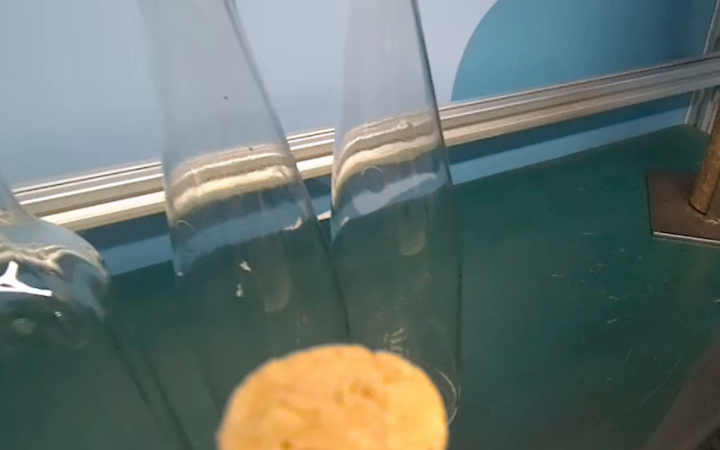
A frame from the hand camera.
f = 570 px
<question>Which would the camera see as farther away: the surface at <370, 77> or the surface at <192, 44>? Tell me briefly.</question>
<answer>That's the surface at <370, 77>.</answer>
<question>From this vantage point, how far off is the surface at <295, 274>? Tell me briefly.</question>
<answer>About 0.264 metres from the camera.</answer>
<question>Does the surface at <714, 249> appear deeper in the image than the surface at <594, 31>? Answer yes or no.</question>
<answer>No.</answer>
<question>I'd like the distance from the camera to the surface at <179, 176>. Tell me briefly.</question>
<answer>Its depth is about 0.248 metres.</answer>
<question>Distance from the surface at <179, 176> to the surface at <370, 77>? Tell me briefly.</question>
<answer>Around 0.088 metres, point to point.</answer>
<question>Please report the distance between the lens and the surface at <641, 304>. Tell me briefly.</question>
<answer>0.462 metres from the camera.</answer>
